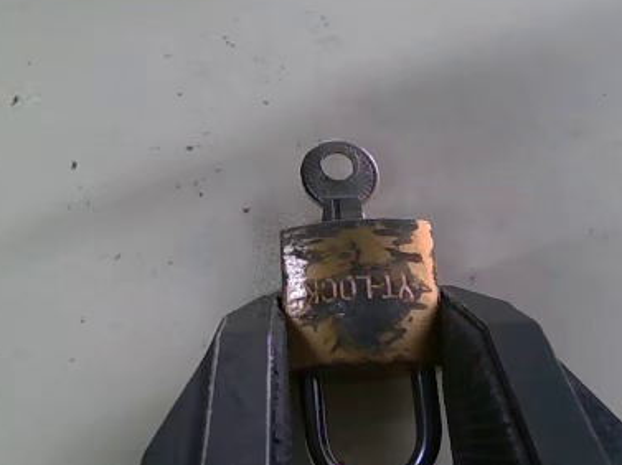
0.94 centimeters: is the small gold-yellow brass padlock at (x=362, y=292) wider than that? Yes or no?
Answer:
Yes
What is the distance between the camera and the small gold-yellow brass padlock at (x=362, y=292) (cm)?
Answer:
9.3
